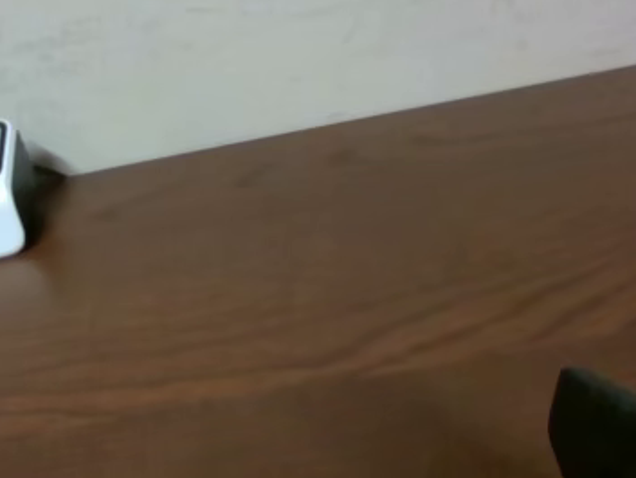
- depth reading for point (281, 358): 35 cm
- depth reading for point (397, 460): 29 cm
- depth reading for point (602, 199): 45 cm
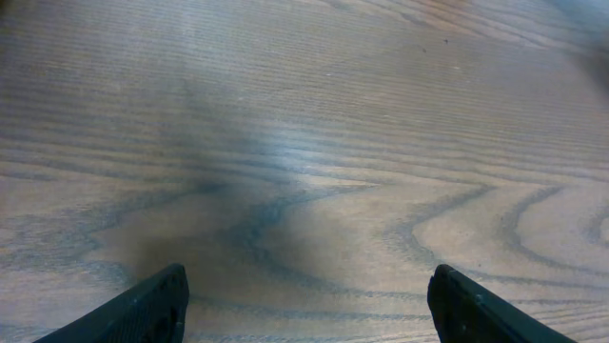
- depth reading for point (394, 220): 22 cm
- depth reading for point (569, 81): 36 cm
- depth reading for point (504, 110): 31 cm
